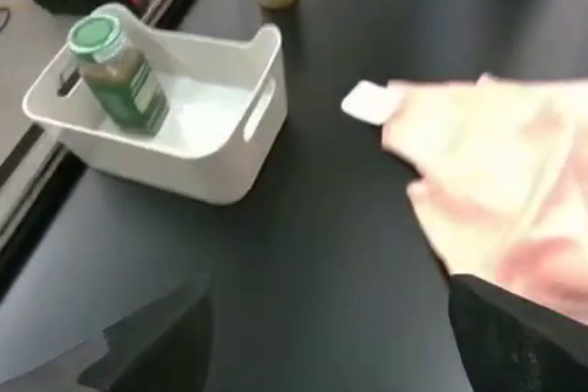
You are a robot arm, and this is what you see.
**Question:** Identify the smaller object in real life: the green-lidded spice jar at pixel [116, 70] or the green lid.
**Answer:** the green lid

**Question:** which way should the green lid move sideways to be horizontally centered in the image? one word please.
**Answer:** right

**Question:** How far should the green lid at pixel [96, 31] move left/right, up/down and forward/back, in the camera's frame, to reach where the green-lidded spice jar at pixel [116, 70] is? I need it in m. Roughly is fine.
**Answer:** right by 0.01 m, down by 0.03 m, forward by 0.01 m

